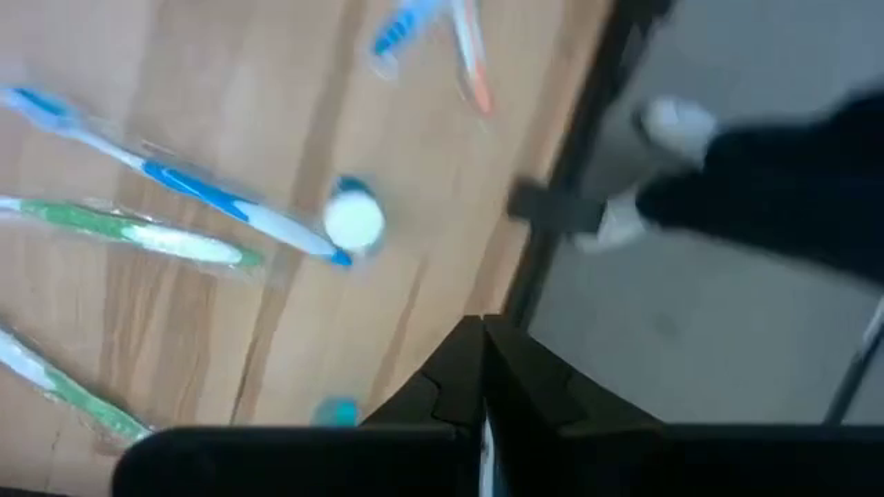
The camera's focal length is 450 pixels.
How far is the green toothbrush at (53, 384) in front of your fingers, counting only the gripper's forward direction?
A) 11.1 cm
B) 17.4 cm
A)
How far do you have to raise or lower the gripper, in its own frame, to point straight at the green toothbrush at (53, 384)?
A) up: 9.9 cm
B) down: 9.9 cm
B)
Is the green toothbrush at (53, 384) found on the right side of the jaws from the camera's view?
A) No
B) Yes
A)
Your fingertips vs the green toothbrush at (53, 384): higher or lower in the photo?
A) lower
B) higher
B)
